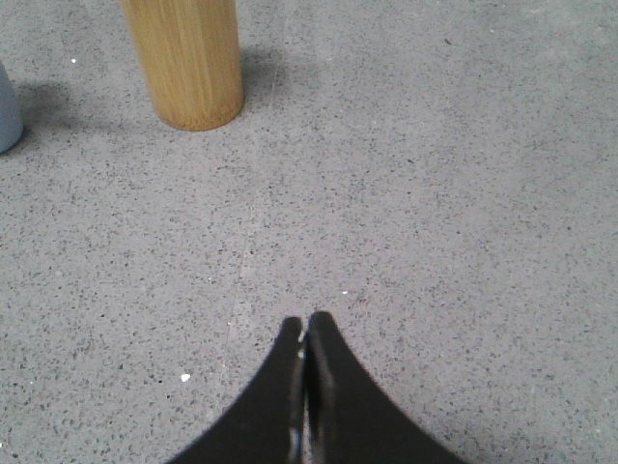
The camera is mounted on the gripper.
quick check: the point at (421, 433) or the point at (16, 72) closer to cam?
point at (421, 433)
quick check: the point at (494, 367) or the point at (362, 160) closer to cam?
point at (494, 367)
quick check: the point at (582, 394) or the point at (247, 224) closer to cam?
point at (582, 394)
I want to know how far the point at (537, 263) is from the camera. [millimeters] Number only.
336
